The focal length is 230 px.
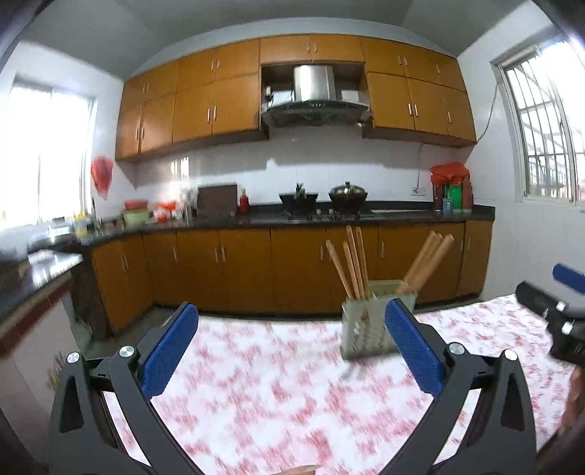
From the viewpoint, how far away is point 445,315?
49.5cm

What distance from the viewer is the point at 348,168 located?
2.01 metres

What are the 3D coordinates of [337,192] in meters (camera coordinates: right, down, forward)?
(0.356, -0.351, 1.720)

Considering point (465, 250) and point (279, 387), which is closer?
point (279, 387)

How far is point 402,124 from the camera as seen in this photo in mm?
1547

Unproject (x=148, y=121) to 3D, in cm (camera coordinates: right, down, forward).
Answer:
(-139.9, -112.8, 166.5)

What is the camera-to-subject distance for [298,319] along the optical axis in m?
1.67

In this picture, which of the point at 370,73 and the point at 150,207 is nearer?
the point at 370,73

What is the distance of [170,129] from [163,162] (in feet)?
1.90

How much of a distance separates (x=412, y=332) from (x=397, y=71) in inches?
87.68

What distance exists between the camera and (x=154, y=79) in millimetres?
1571

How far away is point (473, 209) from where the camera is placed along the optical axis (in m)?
1.69

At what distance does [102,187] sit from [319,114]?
7.086ft

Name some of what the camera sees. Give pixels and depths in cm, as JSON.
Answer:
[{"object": "holder", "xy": [369, 324], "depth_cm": 37.4}]

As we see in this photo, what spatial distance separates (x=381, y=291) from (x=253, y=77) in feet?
6.27

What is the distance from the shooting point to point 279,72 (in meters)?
1.67

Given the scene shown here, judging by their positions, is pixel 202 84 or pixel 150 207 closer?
pixel 202 84

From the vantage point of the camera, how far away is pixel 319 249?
1.57 m
